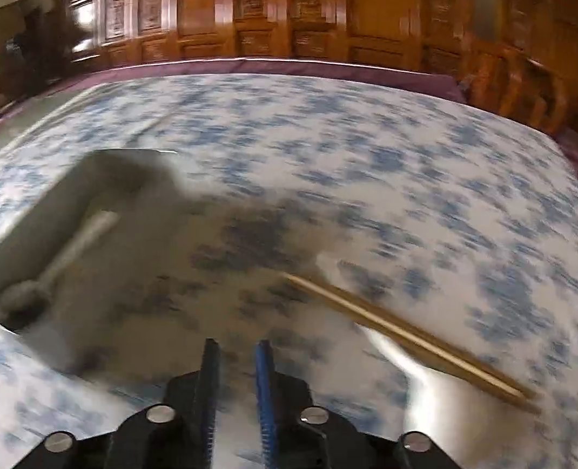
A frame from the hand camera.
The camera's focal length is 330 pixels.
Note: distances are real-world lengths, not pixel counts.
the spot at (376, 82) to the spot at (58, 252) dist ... 94.7 centimeters
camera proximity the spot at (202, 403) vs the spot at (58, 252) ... The spot at (202, 403)
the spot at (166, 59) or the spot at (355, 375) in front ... The spot at (355, 375)
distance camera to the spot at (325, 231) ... 28.8 centimeters
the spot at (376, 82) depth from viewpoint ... 91.7 centimeters
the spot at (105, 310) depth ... 20.9 centimeters
